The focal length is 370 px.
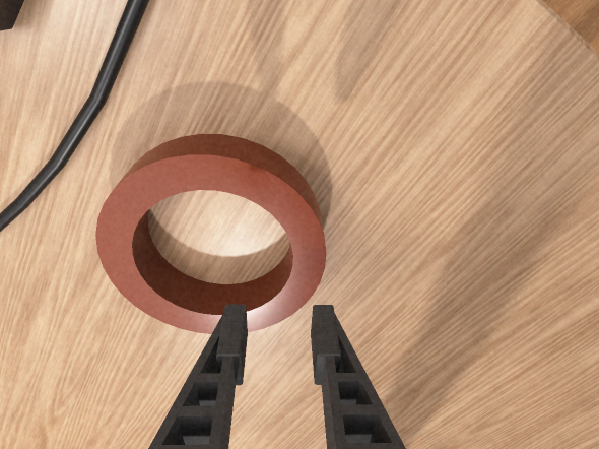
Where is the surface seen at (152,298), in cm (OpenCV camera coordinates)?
(-7.6, 3.8, 18.7)

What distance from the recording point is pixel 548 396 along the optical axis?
29.5 cm

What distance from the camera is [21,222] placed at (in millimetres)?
187

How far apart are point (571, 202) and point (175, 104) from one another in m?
0.20

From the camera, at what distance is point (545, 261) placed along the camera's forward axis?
21.5 centimetres

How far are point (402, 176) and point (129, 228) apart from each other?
131mm

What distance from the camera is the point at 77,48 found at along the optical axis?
144mm

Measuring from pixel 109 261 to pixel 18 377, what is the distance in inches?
6.53

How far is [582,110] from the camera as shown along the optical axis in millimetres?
166

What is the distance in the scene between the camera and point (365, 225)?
19.6 centimetres

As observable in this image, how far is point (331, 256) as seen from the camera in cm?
20.7

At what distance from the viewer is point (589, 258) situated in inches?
8.47

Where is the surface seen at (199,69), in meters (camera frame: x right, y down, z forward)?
(-0.041, -0.064, 0.150)

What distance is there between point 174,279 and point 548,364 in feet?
0.89

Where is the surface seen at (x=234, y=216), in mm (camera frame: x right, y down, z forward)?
(-34, -4, 190)

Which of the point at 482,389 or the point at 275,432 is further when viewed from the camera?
the point at 275,432

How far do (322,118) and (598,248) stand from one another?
0.583 feet

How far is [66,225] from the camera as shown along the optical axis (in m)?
0.19

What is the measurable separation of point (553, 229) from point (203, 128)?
0.19 meters
